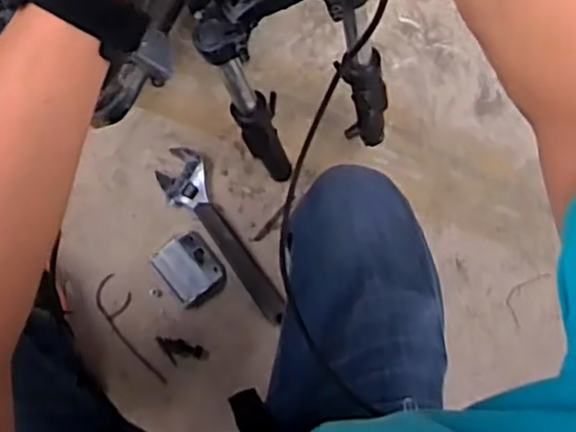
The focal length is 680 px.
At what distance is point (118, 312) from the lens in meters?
0.94

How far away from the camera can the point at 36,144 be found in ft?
1.04

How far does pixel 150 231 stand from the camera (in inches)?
37.62

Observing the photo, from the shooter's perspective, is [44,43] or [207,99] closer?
[44,43]

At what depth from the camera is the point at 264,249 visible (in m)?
0.97

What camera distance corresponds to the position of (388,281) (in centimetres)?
67.5

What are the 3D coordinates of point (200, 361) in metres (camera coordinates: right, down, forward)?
(-0.121, 0.202, 0.941)

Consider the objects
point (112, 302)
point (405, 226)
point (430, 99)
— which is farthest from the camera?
point (430, 99)

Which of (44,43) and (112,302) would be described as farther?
(112,302)

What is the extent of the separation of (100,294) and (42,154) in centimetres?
64.8

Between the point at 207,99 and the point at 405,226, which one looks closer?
the point at 405,226

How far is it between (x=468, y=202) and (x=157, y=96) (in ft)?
1.58

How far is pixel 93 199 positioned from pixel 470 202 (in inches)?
21.78

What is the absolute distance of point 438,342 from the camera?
668mm

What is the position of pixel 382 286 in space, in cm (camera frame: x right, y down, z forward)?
(9.2, 6.9, 67.1)

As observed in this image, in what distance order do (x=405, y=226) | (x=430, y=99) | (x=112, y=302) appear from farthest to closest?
(x=430, y=99) > (x=112, y=302) > (x=405, y=226)

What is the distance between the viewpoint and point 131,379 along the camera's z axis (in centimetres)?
94.2

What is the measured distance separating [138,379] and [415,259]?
1.479ft

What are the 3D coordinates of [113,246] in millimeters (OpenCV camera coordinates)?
(-250, 44, 963)

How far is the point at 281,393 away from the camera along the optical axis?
2.228 ft

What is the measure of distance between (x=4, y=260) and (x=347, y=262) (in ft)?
1.39

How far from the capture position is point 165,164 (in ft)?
3.17

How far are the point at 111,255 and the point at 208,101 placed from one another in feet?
0.86
